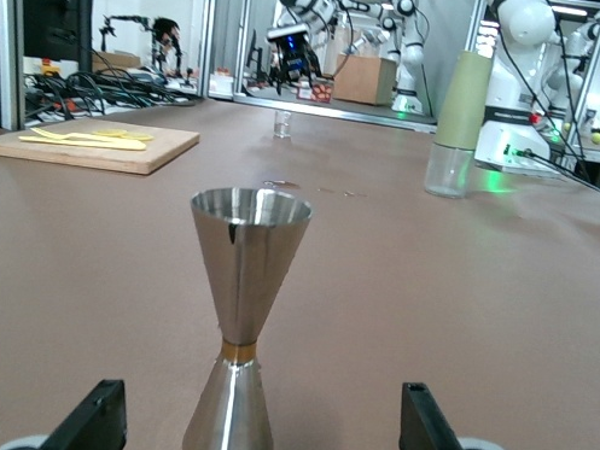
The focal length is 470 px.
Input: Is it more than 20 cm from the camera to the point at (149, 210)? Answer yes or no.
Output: Yes
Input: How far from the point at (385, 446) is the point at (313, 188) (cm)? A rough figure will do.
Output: 51 cm
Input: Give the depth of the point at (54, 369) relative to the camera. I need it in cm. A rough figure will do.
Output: 24 cm
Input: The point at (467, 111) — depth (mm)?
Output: 749 mm
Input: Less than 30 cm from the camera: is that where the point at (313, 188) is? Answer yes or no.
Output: No
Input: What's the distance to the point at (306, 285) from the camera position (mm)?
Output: 385 mm
